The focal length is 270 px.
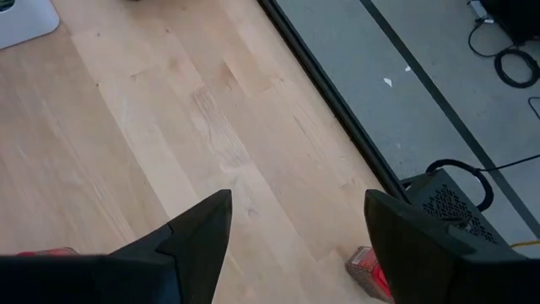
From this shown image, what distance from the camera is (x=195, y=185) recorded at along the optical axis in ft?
1.267

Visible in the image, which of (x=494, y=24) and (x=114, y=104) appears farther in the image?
(x=494, y=24)

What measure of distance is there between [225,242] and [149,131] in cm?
34.2

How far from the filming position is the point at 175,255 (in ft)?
0.195

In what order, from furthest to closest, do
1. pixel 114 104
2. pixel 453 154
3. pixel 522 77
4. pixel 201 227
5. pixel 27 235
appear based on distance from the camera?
pixel 522 77 > pixel 453 154 > pixel 114 104 > pixel 27 235 > pixel 201 227

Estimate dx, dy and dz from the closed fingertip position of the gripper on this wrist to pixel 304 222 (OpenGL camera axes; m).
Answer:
(0.038, -0.081, -0.290)

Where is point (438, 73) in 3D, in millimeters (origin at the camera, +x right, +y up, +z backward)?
(999, 483, -1621)

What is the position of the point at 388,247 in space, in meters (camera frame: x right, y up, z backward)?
(0.037, -0.030, -0.087)

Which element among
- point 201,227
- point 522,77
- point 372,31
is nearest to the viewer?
point 201,227

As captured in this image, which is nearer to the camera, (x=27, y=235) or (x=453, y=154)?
(x=27, y=235)

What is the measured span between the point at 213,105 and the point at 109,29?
0.202 meters

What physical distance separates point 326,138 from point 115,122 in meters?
0.316

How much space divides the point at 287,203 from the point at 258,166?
0.226ft

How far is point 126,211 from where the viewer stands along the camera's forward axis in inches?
14.22

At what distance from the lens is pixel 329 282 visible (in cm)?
38.3

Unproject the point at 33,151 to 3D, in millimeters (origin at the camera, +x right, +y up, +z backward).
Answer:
(-316, 3, -360)

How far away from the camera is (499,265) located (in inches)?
2.00

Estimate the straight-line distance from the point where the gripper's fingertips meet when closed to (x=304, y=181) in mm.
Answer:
310

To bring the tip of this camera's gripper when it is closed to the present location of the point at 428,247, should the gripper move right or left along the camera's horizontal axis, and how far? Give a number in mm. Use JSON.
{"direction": "right", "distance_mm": 29}

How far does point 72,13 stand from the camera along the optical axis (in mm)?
420

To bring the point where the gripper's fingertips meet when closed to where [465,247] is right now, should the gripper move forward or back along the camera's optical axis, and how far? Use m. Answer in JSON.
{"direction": "back", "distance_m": 0.046}

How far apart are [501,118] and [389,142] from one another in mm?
786

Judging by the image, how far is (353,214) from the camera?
41.5 cm

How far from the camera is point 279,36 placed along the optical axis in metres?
0.475

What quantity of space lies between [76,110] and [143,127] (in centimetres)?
9.5

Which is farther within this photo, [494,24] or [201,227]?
[494,24]

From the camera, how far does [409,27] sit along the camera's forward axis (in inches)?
66.09
